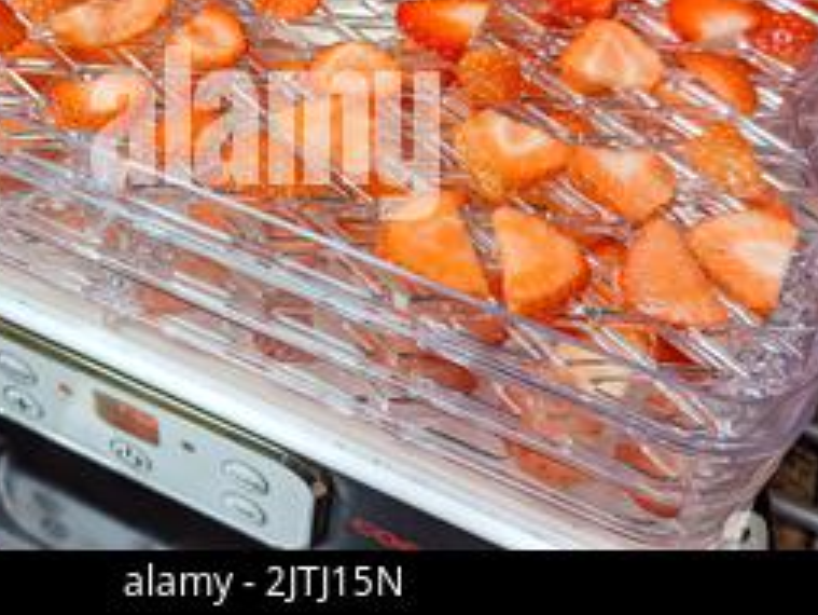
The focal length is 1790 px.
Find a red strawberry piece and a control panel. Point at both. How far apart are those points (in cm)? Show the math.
Red strawberry piece: at (609, 59), depth ≈ 46.2 cm
Control panel: at (140, 432), depth ≈ 45.7 cm
Offset across the image ≈ 15.4 cm
Depth offset = 46.2 - 45.7 = 0.5 cm
Total distance = sqrt(offset across the image^2 + depth offset^2) = sqrt(15.4^2 + 0.5^2) = 15.4 cm
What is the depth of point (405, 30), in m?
0.470
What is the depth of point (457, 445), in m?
0.423
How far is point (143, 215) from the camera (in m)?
0.427
